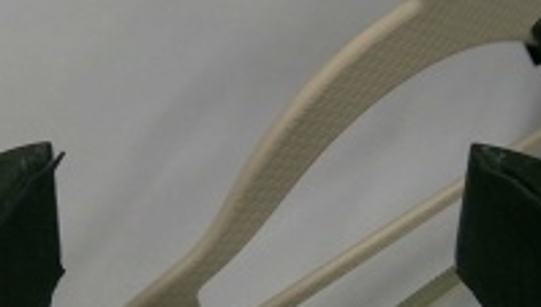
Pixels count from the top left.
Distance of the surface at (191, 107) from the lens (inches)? about 11.7 inches
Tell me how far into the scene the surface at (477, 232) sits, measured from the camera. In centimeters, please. about 9.8 centimeters
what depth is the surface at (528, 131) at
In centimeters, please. about 30.7 centimeters
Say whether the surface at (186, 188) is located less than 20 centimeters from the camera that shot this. nope
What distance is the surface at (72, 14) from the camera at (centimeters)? about 33.2 centimeters
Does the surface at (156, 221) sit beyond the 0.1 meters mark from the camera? yep
